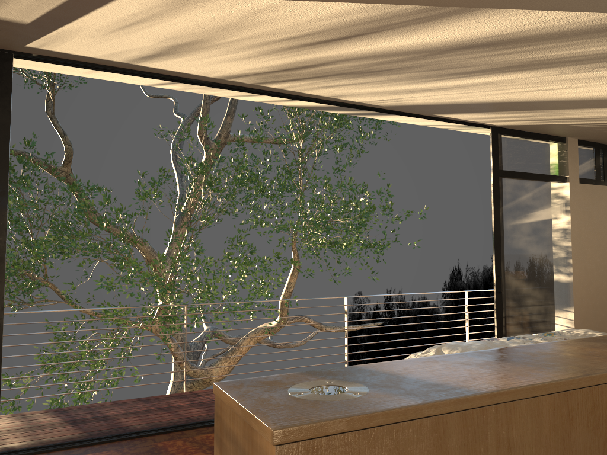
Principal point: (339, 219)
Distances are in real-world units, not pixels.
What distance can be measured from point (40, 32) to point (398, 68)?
193 centimetres

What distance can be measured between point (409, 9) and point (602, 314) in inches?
195

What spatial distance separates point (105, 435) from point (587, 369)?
3.40 metres

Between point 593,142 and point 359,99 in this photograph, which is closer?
point 359,99

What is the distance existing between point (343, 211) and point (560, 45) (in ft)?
18.9

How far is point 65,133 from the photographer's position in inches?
403

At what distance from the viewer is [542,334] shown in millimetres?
4067

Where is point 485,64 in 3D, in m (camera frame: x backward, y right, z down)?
(-2.75, 0.77, -0.82)

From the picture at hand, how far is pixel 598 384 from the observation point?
3.36 ft

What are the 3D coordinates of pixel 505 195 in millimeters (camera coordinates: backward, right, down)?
(-5233, 1650, -238)

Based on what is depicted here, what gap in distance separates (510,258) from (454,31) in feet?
11.2

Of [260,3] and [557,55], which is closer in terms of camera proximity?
[260,3]

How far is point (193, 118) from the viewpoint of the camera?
49.1 feet

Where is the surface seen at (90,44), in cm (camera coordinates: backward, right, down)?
(-296, -141, -99)

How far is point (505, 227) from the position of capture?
5.20 metres

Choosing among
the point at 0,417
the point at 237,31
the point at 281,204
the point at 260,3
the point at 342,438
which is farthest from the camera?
the point at 281,204

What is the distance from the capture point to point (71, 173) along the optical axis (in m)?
10.7

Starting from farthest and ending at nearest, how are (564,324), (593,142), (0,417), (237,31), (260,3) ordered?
(593,142), (564,324), (0,417), (237,31), (260,3)

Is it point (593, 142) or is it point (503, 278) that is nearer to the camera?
point (503, 278)

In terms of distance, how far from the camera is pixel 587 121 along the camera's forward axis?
444cm

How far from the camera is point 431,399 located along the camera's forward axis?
85cm

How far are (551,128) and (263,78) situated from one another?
9.69 feet

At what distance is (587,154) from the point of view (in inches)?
231
